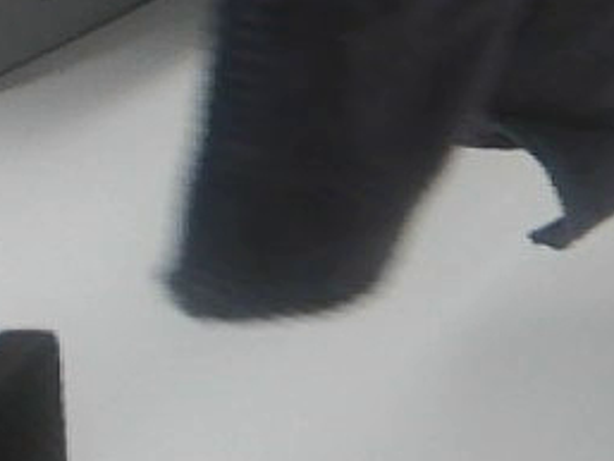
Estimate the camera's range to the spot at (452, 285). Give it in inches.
Approximately 16.8in
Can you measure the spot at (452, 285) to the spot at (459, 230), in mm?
Approximately 23mm
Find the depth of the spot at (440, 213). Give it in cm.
Approximately 44.2cm
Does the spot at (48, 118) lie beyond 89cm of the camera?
No
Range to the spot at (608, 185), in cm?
Approximately 24.5cm
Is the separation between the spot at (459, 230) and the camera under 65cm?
Yes
